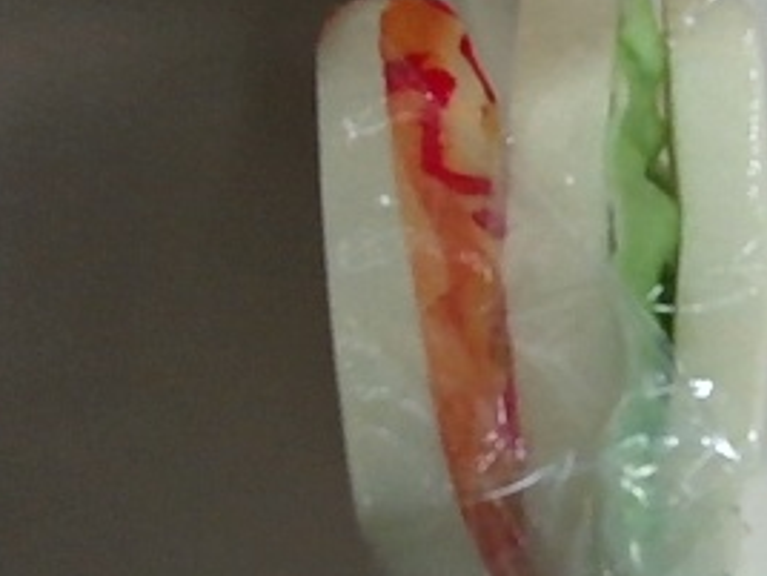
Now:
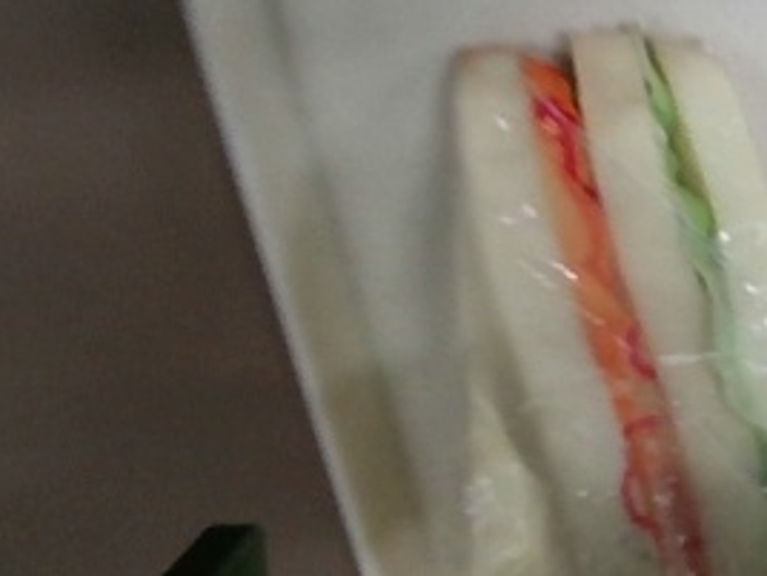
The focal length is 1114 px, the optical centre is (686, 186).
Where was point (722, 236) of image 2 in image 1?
moved
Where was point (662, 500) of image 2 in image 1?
moved
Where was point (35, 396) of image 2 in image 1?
[181, 349]
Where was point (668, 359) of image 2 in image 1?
moved
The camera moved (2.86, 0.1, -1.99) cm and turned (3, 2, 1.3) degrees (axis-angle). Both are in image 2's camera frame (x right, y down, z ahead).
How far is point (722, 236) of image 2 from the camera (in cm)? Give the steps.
Match in image 1: it moved, so can't triangulate
Estimated depth: about 18.0 cm
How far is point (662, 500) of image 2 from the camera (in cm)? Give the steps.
Match in image 1: it moved, so can't triangulate
Estimated depth: about 16.1 cm
